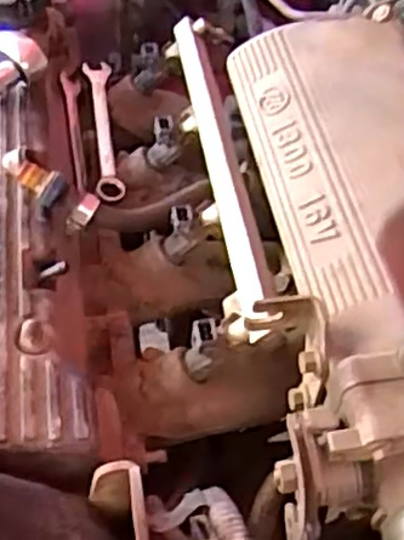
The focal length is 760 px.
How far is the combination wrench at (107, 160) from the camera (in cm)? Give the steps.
Edges: (97, 67), (112, 204)
Real span parallel to the image plane ≈ 10.4 cm
Span in the image = √((112 - 97)² + (204 - 67)²) = 138 px
Depth = focal length × real span / span in the image = 760 × 10.4 / 138 = 57.3 cm
